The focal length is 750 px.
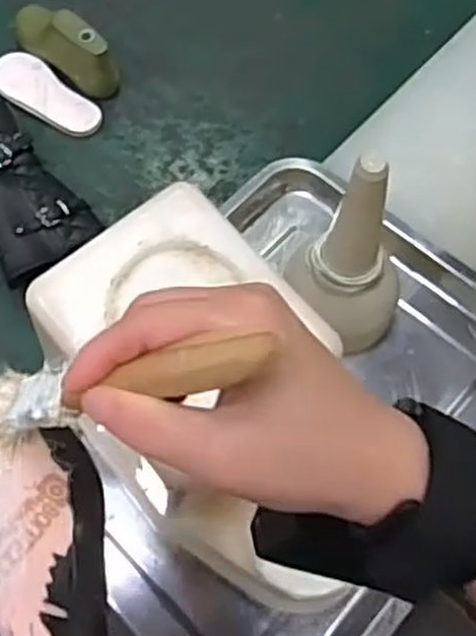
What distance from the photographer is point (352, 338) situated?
603mm

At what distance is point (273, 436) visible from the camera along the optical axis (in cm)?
25.0

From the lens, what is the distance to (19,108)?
2.426 ft

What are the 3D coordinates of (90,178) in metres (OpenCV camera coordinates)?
(-0.144, -0.137, 0.720)

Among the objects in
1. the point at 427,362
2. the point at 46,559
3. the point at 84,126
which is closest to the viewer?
the point at 46,559

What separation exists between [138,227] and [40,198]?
0.253 metres

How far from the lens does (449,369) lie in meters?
0.603

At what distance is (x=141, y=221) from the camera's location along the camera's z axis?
45.6cm

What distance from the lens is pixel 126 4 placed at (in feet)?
2.769

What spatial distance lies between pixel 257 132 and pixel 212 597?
1.408ft

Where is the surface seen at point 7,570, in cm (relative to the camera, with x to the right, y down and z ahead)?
(-8.2, 8.8, 27.2)

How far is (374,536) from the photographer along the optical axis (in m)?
0.268

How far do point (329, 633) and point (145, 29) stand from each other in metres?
0.628

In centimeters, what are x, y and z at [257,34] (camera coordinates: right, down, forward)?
(2.3, -32.1, 82.7)

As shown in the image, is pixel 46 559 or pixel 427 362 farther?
pixel 427 362

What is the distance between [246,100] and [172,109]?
0.256ft

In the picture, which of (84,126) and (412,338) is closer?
(412,338)

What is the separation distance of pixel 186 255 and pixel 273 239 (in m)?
0.227

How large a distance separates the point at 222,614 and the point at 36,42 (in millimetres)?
578

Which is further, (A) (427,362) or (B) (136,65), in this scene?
(B) (136,65)

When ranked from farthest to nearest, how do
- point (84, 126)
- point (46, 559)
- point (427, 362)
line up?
point (84, 126) → point (427, 362) → point (46, 559)

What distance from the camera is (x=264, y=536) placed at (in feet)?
1.041

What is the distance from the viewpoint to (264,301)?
258 millimetres
